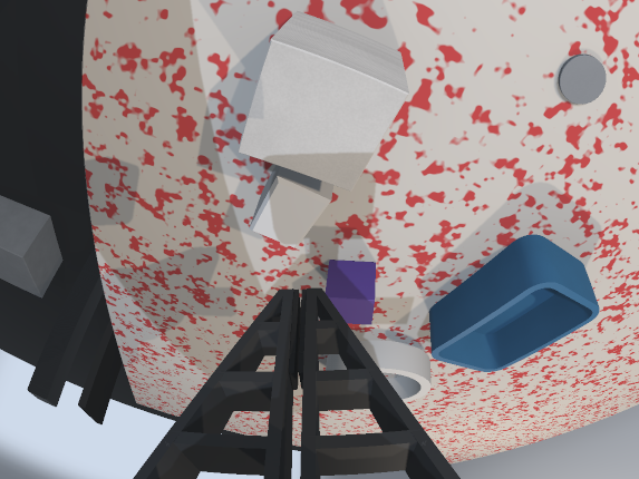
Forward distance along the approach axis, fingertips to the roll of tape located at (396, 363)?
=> 8.3 cm ahead.
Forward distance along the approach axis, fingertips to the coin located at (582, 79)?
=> 4.6 cm ahead.
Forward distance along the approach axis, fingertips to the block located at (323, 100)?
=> 2.3 cm ahead.
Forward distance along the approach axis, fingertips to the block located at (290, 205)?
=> 4.6 cm ahead.
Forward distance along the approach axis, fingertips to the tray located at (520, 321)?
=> 7.4 cm ahead.
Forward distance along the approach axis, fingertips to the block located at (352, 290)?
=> 6.5 cm ahead.
